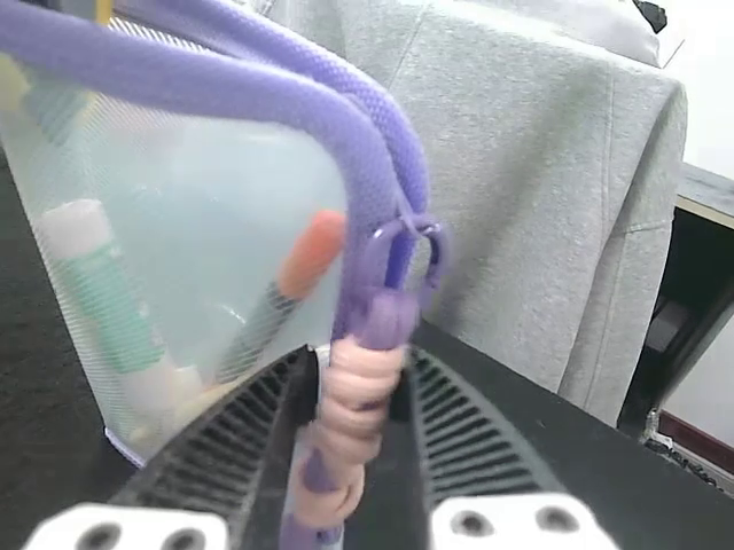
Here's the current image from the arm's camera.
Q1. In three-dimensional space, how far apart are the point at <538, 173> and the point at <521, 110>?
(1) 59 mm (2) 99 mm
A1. 1

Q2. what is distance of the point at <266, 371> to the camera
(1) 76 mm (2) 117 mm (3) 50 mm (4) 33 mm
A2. 2

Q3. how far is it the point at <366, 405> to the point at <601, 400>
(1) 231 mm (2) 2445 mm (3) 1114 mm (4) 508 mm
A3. 4

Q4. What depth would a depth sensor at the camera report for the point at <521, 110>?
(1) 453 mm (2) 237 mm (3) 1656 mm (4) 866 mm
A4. 1

